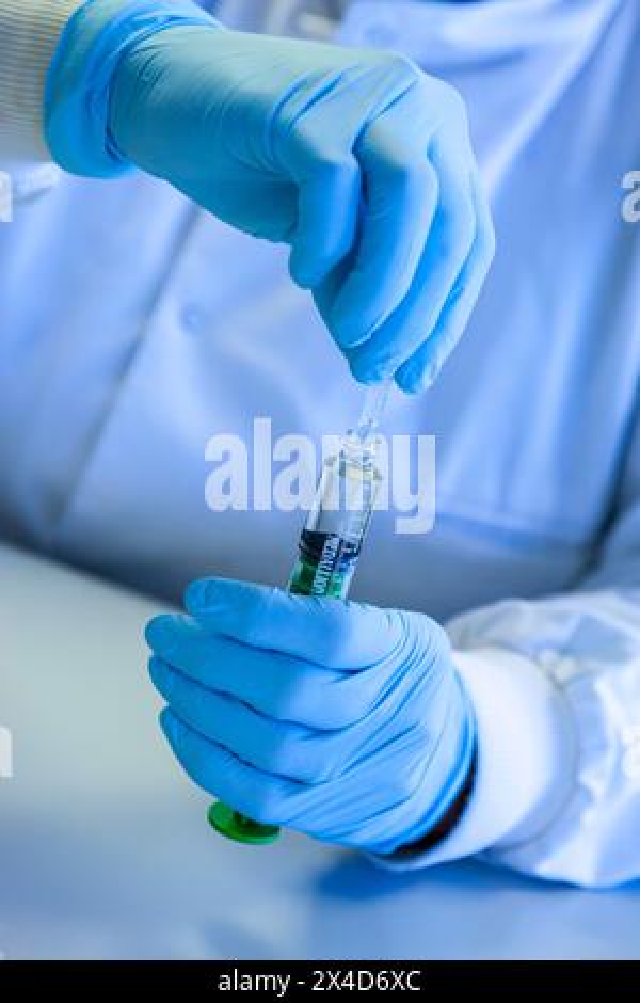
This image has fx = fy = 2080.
[INFO] measured depth of the lab coat cuff at (508, 758): 789mm
[INFO] the blue nitrile glove at (314, 711) z distance from camera: 732mm
[INFO] distance from pixel (190, 52) to the lab coat cuff at (508, 758): 291mm
[INFO] viewer distance to pixel (293, 487): 959mm
